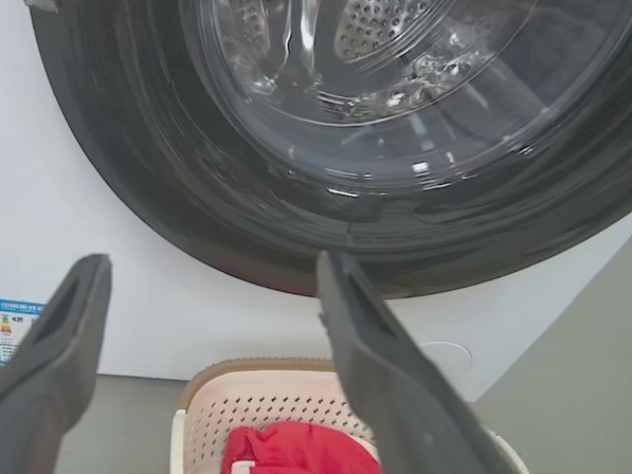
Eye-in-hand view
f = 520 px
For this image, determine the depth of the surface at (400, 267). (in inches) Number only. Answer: 17.6
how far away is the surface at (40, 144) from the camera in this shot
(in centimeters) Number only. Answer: 35.4
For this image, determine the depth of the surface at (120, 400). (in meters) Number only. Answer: 0.580
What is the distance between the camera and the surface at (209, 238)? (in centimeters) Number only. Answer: 40.2
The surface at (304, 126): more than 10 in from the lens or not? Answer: Yep.
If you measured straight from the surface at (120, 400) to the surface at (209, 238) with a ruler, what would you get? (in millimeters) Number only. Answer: 298
